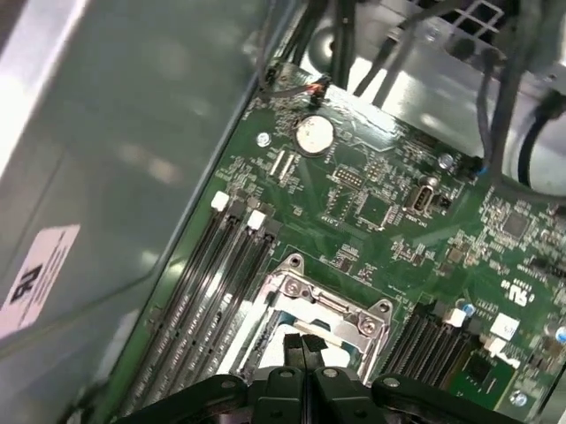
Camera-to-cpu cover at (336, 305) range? Around 19.1 cm.
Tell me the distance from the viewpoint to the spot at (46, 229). It's roughly 8.0 cm from the lens.
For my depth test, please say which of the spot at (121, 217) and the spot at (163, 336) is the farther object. The spot at (163, 336), by depth.
